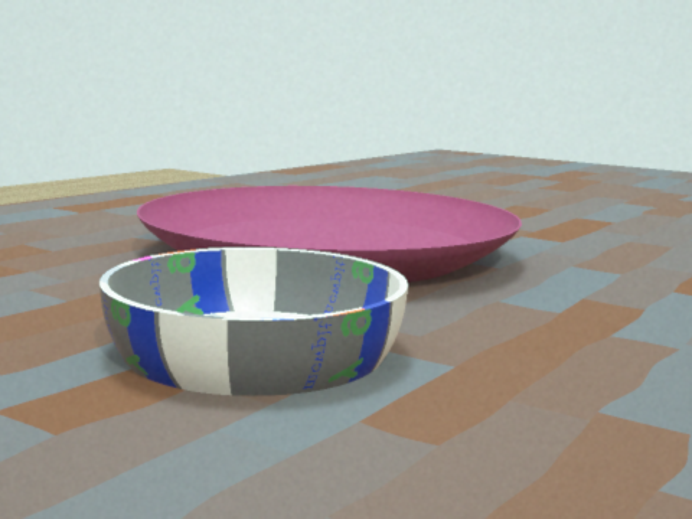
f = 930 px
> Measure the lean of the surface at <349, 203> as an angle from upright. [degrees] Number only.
51
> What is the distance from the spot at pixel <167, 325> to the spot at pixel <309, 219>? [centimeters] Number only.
29.7
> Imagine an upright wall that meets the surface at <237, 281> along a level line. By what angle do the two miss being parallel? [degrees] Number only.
15
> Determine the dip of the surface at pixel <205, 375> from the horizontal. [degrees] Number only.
67
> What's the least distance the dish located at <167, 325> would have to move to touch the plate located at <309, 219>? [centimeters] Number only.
1.8
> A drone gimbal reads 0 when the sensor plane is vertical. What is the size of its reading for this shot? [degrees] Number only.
12
